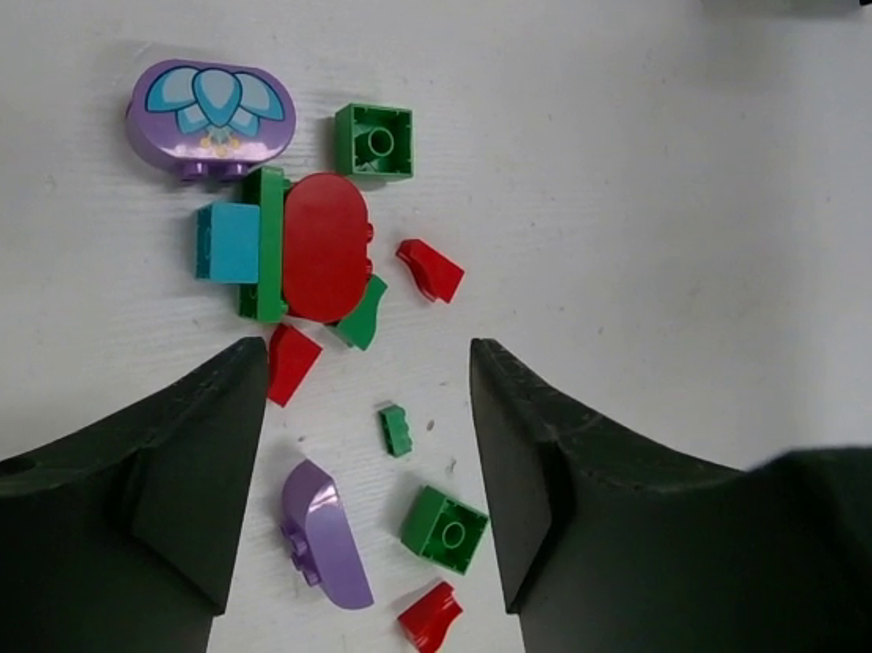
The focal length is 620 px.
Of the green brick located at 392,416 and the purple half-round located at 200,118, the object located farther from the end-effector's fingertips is the green brick.
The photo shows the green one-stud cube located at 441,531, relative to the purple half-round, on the right.
